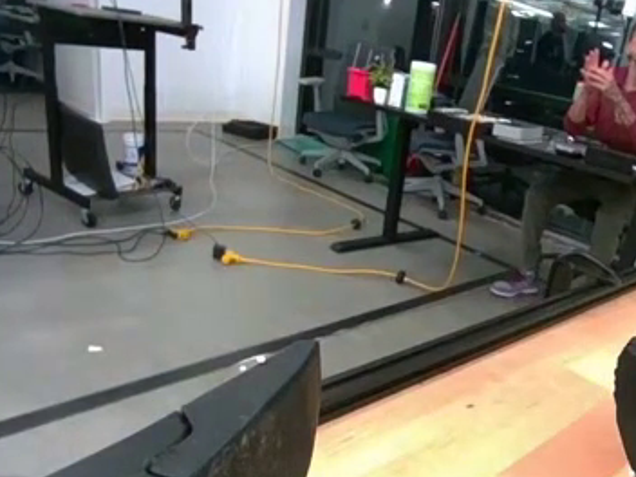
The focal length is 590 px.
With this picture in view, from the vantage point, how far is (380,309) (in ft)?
7.52

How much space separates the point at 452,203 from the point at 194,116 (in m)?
1.86

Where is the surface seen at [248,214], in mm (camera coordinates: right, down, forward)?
(-352, -126, 3235)

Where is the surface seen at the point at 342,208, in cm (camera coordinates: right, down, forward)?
(15.8, -17.3, 349.1)

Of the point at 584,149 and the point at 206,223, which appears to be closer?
the point at 584,149

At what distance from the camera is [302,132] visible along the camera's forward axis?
4.49 meters

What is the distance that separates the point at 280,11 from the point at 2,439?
3415mm

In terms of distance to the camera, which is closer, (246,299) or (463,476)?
(463,476)

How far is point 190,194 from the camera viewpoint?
3408 millimetres

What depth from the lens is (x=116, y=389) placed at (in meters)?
1.71

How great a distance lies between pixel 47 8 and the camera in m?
2.56

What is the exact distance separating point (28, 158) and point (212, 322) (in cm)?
166.2

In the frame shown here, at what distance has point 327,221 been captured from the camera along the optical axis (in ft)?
10.65

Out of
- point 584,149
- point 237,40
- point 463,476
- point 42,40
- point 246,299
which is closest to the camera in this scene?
point 463,476

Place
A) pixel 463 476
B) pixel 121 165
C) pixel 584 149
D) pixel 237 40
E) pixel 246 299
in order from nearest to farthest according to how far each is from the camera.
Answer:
pixel 463 476
pixel 584 149
pixel 246 299
pixel 121 165
pixel 237 40

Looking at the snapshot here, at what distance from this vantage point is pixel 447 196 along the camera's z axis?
352.0 cm

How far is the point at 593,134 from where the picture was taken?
2.11 meters

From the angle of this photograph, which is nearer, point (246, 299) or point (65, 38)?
point (246, 299)

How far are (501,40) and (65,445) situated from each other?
3.14 meters

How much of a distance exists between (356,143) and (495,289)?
4.819 ft

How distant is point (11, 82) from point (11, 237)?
190.0cm

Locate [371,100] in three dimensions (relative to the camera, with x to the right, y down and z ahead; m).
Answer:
(0.239, -0.593, 2.548)

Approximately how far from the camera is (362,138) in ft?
11.83
